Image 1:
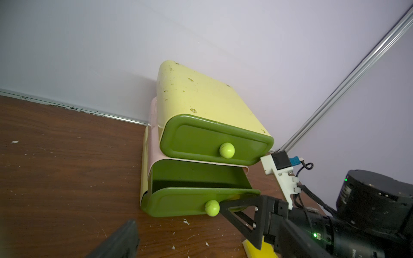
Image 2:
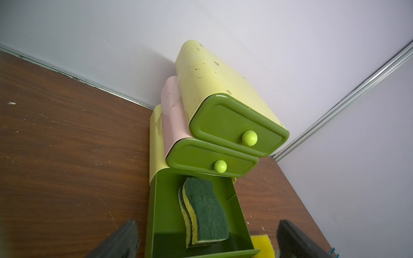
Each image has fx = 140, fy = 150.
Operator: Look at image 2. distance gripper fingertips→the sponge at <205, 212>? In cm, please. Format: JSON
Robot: {"result_cm": 19.6}
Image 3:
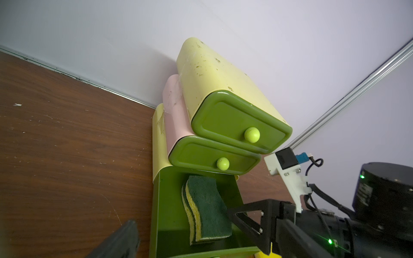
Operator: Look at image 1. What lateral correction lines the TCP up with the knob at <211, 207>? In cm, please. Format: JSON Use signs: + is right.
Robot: {"right_cm": 1.0}
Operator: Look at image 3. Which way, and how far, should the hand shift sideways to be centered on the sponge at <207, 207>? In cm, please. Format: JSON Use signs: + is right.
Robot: {"right_cm": 0.3}
